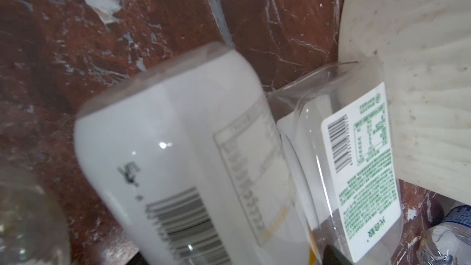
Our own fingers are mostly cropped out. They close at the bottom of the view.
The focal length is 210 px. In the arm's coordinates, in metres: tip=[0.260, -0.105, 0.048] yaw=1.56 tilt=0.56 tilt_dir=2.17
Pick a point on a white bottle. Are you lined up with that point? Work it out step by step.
White bottle: pixel (466, 248)
Going straight down, the gripper lands at: (204, 215)
Gap right in the picture ≈ 0.267 m
Gap up in the picture ≈ -0.080 m
Picture right, in the arm's axes = (cos(yaw), sin(yaw)) = (cos(1.56), sin(1.56)) = (0.011, 1.000)
Picture up, in the arm's axes = (-sin(yaw), cos(yaw)) = (-1.000, 0.011)
Move = gap right * picture right + gap up * picture up = 0.267 * (0.011, 1.000) + (-0.080) * (-1.000, 0.011) = (0.083, 0.266) m
Goal = tip + move = (0.260, -0.105) + (0.083, 0.266) = (0.343, 0.161) m
Length of the move = sqrt(0.083^2 + 0.266^2) = 0.279 m
Lined up (within 0.02 m)? 0.279 >= 0.02, so no
